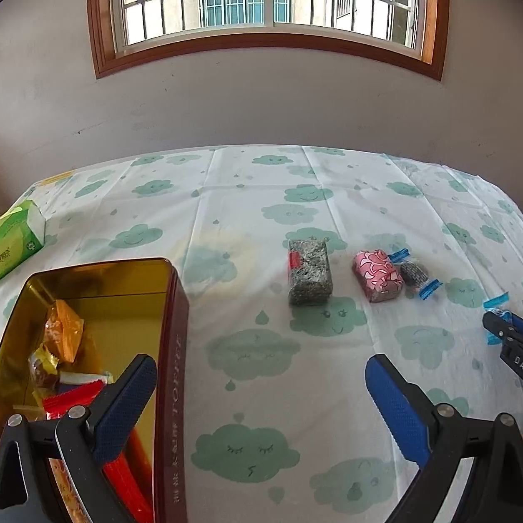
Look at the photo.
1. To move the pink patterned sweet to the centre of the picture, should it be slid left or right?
left
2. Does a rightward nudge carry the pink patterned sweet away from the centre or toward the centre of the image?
away from the centre
